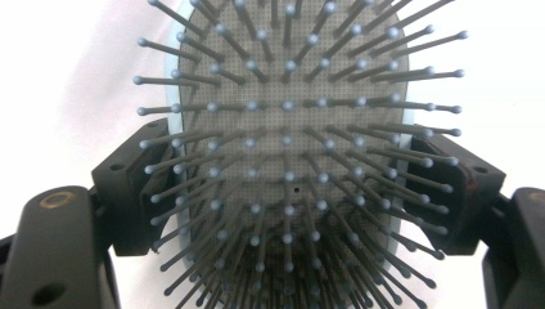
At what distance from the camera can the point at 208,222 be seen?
0.312ft

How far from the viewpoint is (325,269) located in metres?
0.10

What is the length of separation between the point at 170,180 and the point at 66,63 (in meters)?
0.10

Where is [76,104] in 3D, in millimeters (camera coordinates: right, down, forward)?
(-101, -26, 143)

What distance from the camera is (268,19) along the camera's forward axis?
0.08 m

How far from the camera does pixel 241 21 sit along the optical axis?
83 mm

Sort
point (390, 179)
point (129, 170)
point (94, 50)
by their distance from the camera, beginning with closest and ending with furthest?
point (129, 170), point (390, 179), point (94, 50)

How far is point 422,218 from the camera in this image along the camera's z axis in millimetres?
92

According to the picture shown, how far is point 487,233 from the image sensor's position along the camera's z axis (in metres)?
0.08

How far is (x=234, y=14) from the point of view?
83 mm

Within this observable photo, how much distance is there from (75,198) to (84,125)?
97 mm

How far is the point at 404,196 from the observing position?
86 millimetres

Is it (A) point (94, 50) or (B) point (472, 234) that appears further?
(A) point (94, 50)

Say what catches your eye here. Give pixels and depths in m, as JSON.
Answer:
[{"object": "pale blue hairbrush", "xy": [287, 129], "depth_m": 0.089}]

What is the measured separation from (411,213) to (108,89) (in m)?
0.15

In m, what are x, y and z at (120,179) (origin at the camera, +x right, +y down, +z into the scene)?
(-0.039, 0.006, 0.071)

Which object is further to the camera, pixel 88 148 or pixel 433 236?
pixel 88 148
